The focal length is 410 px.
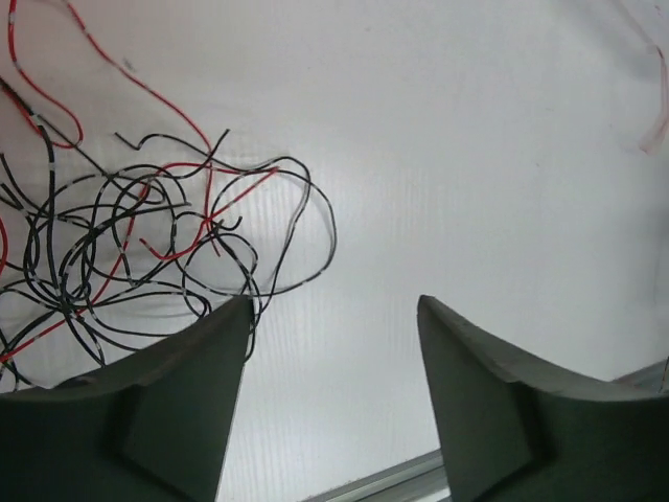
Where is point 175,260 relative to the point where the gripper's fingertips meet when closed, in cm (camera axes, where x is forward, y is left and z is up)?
(6.7, 8.4, 1.5)

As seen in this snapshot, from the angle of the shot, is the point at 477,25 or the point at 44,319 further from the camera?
the point at 477,25

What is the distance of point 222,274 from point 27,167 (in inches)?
3.99

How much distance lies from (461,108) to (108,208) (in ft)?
0.758

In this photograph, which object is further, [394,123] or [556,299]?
[556,299]

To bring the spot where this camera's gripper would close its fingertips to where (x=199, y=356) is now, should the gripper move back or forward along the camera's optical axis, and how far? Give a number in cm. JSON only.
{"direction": "back", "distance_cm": 5.4}

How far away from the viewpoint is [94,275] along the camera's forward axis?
0.200 metres

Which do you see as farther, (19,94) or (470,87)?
(470,87)

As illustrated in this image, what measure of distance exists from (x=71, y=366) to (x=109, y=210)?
81mm

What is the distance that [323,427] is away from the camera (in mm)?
277

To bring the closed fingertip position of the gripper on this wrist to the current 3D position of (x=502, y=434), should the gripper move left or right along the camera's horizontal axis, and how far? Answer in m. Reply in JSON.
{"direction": "right", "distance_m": 0.032}

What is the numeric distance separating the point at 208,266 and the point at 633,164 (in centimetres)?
40.0

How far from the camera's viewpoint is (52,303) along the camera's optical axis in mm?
195

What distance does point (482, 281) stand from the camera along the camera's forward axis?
0.321 m

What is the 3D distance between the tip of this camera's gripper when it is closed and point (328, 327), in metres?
0.120

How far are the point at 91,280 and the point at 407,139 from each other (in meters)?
0.201

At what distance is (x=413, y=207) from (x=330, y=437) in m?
0.168

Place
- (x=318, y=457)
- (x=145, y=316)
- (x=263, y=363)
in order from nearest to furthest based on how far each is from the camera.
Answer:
(x=145, y=316) → (x=263, y=363) → (x=318, y=457)

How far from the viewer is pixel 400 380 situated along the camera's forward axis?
301 millimetres

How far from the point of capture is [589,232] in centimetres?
37.3

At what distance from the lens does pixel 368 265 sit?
10.70 inches

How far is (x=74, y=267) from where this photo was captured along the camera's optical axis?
19.6 cm

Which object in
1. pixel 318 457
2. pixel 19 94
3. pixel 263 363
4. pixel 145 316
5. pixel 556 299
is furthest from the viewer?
pixel 556 299

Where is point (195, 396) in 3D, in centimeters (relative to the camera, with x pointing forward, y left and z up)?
(9.5, 3.3, -3.2)

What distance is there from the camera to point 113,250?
7.97 inches

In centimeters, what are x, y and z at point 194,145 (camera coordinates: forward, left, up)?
(21.2, 7.4, 5.8)

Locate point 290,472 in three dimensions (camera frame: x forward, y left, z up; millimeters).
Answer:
(271, 32, -143)
